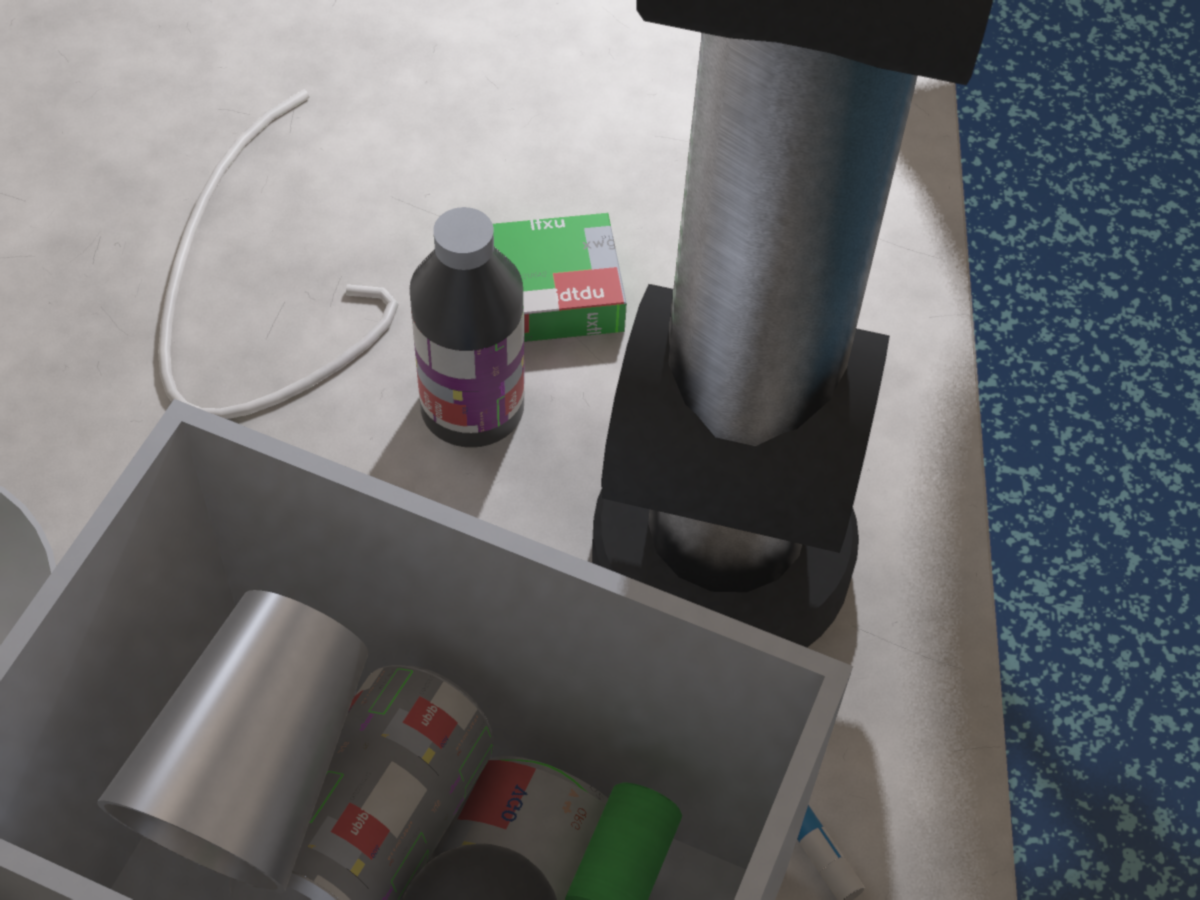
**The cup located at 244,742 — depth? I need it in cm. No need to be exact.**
67

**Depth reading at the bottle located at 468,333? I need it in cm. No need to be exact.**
91

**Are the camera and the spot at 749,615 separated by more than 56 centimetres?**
yes

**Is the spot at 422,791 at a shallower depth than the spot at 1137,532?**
yes

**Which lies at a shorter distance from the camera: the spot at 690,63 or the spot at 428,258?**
spot at 428,258

